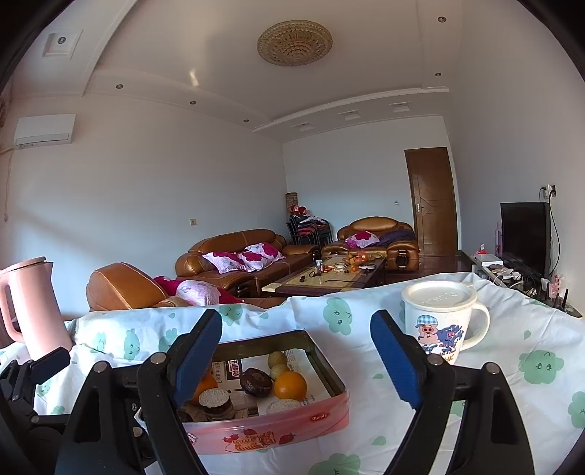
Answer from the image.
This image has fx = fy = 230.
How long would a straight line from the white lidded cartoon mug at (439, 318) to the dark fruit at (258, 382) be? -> Approximately 8.2 in.
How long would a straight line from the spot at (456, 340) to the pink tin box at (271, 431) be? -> Approximately 8.5 in.
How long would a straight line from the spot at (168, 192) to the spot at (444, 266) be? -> Approximately 168.6 in.
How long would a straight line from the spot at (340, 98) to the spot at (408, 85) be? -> Approximately 46.1 in.
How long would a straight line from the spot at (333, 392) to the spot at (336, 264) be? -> Approximately 78.3 in.
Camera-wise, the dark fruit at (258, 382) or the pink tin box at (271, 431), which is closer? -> The pink tin box.
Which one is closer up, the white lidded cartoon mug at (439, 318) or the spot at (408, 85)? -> The white lidded cartoon mug at (439, 318).
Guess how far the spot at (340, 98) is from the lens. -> Approximately 118.2 in.
